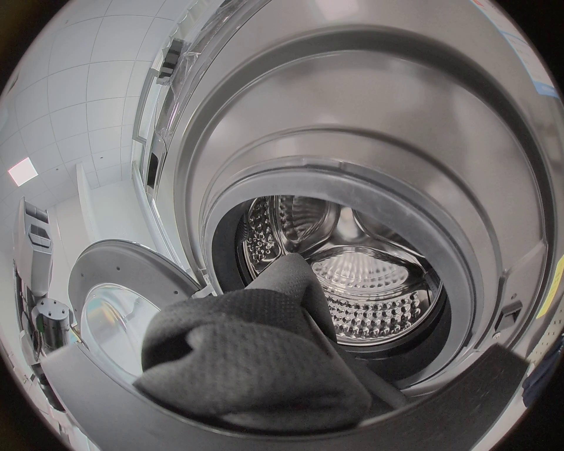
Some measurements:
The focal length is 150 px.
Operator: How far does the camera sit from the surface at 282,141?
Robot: About 9.0 centimetres.
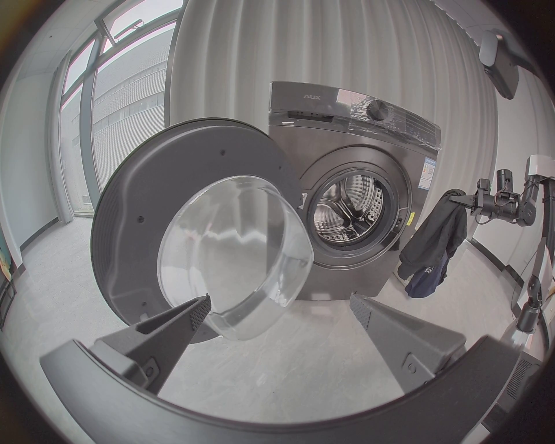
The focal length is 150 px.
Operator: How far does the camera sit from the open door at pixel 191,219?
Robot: About 17.9 centimetres.
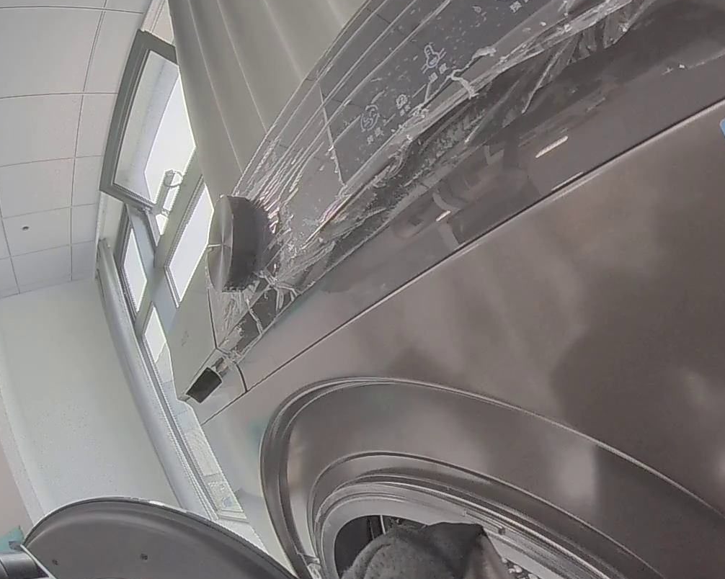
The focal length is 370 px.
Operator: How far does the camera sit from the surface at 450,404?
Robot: About 15.6 centimetres.
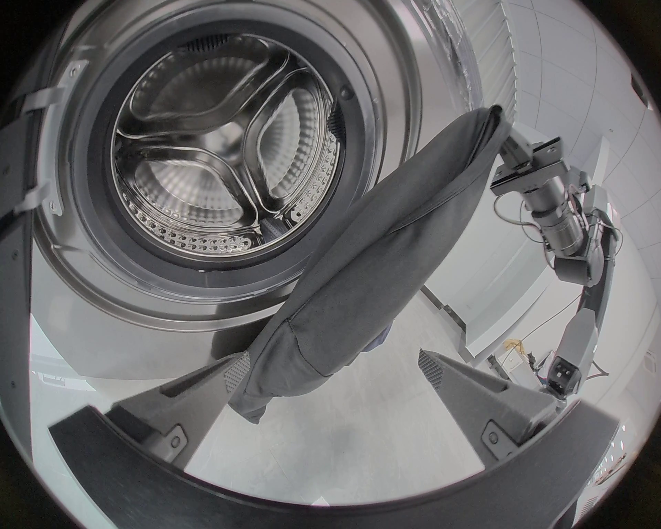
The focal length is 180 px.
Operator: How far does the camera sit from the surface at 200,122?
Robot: About 24.8 centimetres.
